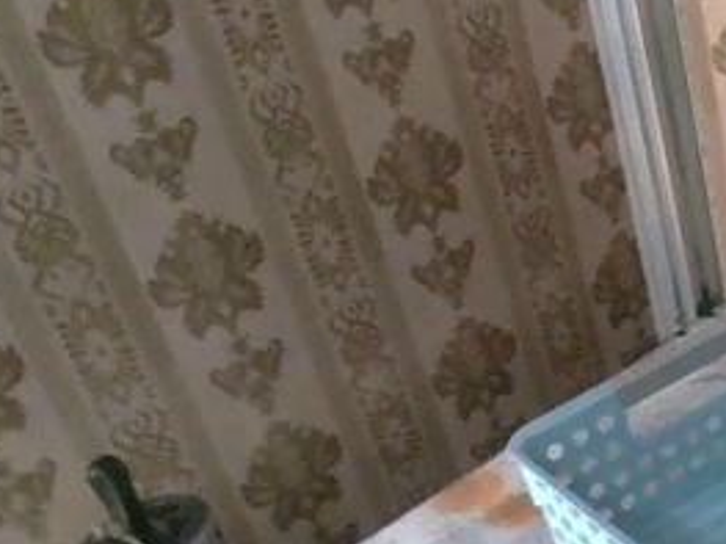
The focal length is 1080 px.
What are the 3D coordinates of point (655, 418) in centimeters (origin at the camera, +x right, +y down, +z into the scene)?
(14.8, 7.4, 52.8)

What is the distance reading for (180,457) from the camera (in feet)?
2.044

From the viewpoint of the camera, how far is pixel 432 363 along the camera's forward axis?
696 millimetres

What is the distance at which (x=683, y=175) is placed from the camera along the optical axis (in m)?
0.729

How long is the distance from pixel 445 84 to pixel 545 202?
0.111 meters

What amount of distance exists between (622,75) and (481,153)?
11.4 centimetres

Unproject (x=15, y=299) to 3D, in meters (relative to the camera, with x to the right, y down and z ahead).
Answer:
(-0.171, 0.015, 0.566)

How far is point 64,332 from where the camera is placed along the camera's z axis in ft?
1.906

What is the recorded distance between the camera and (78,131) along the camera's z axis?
0.567 meters

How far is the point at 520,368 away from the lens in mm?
731

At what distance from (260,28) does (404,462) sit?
28.2 cm

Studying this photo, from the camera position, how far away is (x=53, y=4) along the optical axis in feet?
1.809

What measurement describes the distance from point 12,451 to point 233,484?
126 mm

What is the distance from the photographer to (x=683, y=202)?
734mm

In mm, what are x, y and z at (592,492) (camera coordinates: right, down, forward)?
(111, 107, 509)

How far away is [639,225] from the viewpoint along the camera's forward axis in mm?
754
